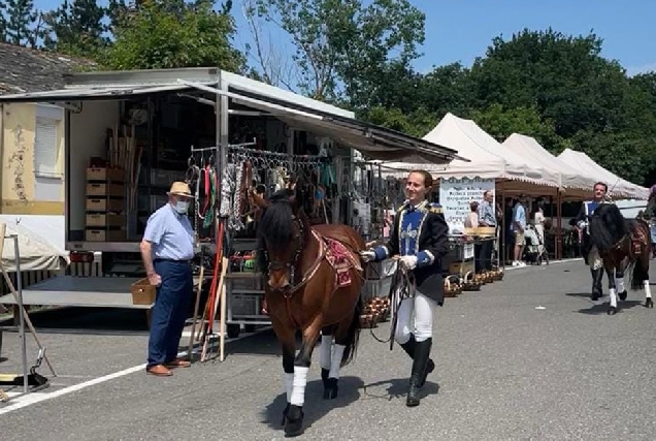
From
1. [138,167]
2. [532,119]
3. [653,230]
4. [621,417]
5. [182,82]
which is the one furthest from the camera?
[532,119]

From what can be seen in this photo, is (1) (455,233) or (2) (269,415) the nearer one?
(2) (269,415)

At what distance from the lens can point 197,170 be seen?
11000 millimetres

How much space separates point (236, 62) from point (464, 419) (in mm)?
19849

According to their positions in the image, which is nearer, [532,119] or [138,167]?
[138,167]

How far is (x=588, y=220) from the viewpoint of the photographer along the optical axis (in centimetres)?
1322

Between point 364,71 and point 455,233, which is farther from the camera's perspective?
point 364,71

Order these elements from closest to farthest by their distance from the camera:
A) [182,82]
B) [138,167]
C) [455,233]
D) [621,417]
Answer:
[621,417] → [182,82] → [138,167] → [455,233]

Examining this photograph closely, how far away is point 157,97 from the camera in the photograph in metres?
12.1

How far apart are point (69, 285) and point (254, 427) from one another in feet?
22.7

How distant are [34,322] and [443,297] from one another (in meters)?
8.13

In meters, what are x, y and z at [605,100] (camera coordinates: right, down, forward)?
(18.83, -8.11, 58.16)

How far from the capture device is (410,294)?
741cm

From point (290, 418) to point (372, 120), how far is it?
1414 inches

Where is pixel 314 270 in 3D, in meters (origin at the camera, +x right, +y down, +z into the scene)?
(-0.11, 0.39, 6.71)

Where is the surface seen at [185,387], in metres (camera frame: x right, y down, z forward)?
(-1.37, 1.60, 8.23)

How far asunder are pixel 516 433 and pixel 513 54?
64135 mm

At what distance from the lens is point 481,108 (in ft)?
183

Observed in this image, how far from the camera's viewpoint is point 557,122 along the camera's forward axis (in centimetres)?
5691

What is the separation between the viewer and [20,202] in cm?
1450

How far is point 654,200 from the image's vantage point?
1541cm

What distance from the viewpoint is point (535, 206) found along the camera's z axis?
2789cm

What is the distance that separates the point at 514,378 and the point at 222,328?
11.0 ft
